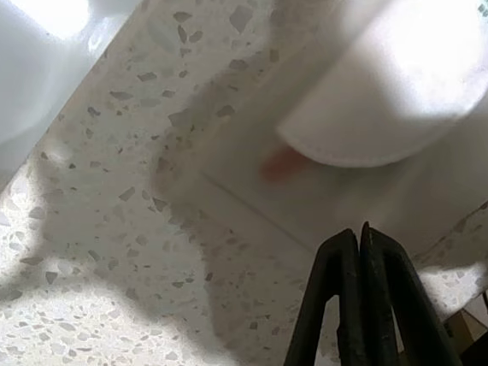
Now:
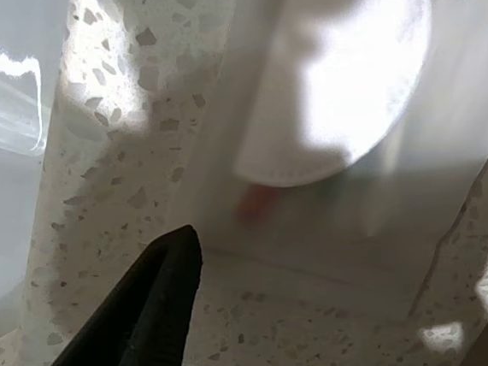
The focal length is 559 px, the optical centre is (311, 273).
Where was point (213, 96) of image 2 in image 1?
[287, 57]
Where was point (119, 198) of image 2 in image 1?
[162, 110]
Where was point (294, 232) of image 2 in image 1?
[300, 201]
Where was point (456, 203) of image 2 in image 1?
[441, 230]
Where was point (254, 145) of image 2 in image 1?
[302, 114]
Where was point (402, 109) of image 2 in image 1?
[436, 137]
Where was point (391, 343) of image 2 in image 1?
[334, 328]
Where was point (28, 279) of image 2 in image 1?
[40, 148]
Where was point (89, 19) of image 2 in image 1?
out of view
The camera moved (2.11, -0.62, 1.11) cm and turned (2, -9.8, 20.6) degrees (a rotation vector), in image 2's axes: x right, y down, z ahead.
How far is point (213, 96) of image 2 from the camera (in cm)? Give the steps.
In image 1: (287, 57)
Lens distortion: small
Corrected for the turn = (287, 57) rotated by (-2, 9.8, -20.6) degrees = (310, 85)
Parallax in x = 310 - 213 = 97 px
Pixels from centre = 310 - 311 = -1 px
Depth = (focal length * move right - pixels from centre * move ahead) / parallax = (559 * 2.11 - (-1) * 1.11) / 97 = (1179.49 - (-1.11)) / 97 = 1180.6 / 97 = 12.2 cm
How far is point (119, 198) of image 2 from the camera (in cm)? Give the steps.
In image 1: (162, 110)
Lens distortion: small
Corrected for the turn = (162, 110) rotated by (-2, 9.8, -20.6) degrees = (218, 179)
Parallax in x = 218 - 119 = 99 px
Pixels from centre = 218 - 311 = -93 px
Depth = (focal length * move right - pixels from centre * move ahead) / parallax = (559 * 2.11 - (-93) * 1.11) / 99 = (1179.49 - (-103.23)) / 99 = 1282.72 / 99 = 13.0 cm
